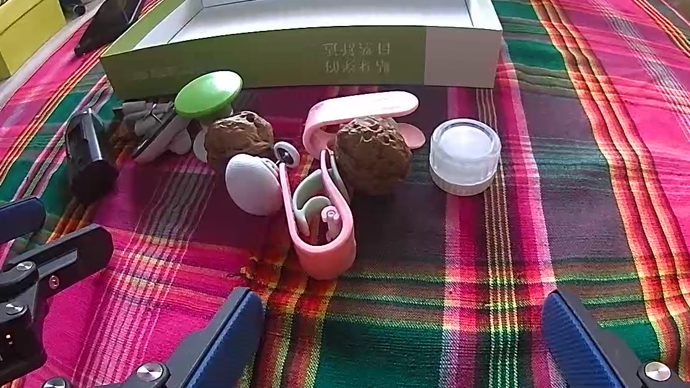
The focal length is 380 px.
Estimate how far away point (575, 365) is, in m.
0.083
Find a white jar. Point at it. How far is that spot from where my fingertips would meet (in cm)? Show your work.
Where the fingertips would meet: at (401, 294), depth: about 12.9 cm
White jar: at (465, 157), depth: about 14.0 cm
Ahead = object depth - fingertip depth = 14.0 - 12.9 = 1.1 cm
Right of the fingertips: about 2.4 cm
Down from the fingertips: about -4.9 cm
Straight-line distance = sqrt(ahead^2 + right^2 + down^2) = sqrt(1.1^2 + 2.4^2 + (-4.9)^2) = 5.6 cm
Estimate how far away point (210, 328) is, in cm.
8.4
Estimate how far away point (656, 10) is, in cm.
31.6
